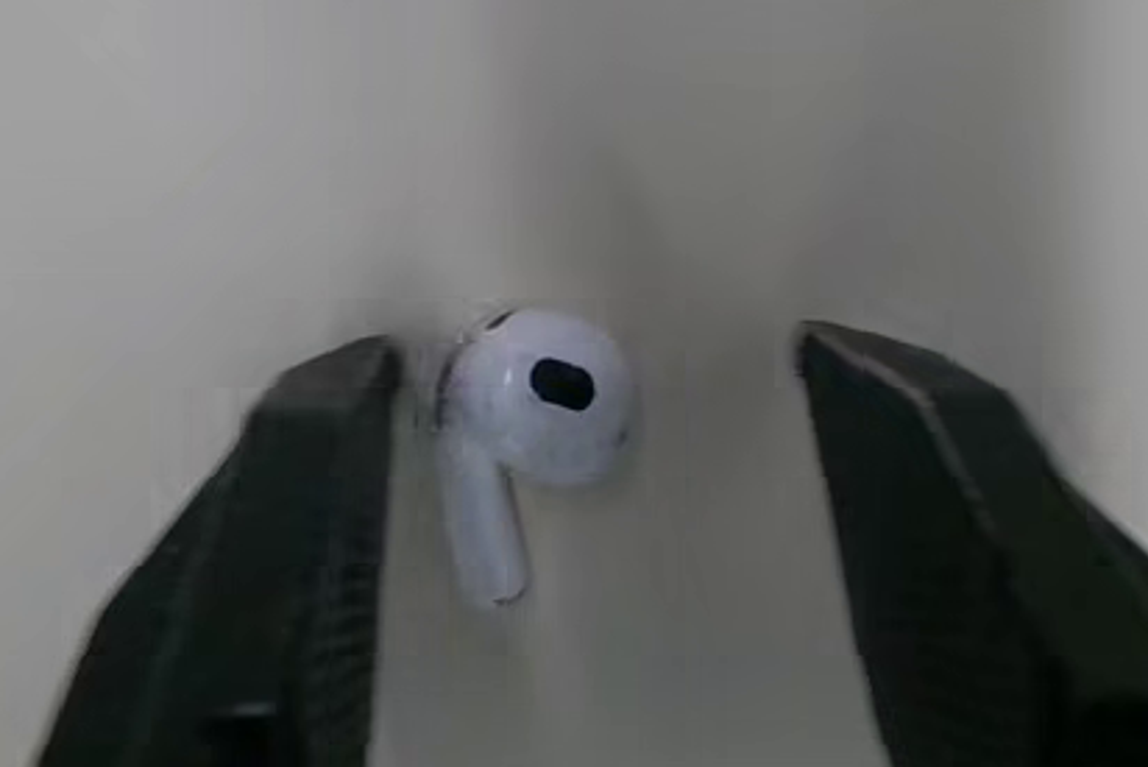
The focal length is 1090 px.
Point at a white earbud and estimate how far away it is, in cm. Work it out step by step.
Pixel: (536, 400)
Endpoints: (447, 529), (590, 326)
Span in pixels = sqrt((590 - 447)^2 + (529 - 326)^2) = 248 px
Physical span: about 2.4 cm
Depth = focal length * physical span / span in pixels = 1090 * 2.4 / 248 = 10.5 cm
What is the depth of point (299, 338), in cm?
10.1
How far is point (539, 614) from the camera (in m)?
0.11
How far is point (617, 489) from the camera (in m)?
0.10
